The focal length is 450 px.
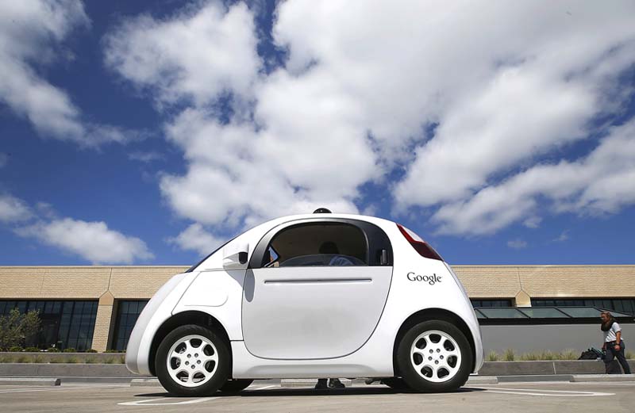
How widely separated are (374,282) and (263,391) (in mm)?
1454

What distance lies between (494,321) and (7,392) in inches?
554

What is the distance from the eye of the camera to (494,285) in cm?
3366

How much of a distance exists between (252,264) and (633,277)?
39378 millimetres

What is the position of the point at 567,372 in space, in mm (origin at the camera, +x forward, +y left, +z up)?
(11484, -6375, -4243)

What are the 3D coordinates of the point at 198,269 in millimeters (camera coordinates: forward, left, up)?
(4152, 1099, -577)

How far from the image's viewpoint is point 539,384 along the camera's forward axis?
25.7 ft

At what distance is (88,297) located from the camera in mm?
34656

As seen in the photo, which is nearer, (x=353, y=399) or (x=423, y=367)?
(x=353, y=399)

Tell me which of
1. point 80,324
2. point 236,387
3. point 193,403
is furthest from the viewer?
point 80,324

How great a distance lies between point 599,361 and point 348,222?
421 inches

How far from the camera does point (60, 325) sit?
34781mm

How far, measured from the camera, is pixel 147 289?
34625 millimetres

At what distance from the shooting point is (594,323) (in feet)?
49.8

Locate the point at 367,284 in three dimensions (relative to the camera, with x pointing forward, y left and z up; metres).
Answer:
(3.90, -0.43, -0.67)

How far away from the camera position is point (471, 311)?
13.0ft

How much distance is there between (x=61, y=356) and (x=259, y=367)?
18519mm

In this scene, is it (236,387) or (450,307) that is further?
(236,387)

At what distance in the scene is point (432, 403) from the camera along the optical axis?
2613mm

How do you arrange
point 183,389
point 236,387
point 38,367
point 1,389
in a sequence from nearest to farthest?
point 183,389 < point 236,387 < point 1,389 < point 38,367

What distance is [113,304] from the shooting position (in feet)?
113

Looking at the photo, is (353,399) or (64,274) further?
(64,274)

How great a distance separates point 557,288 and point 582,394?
113ft
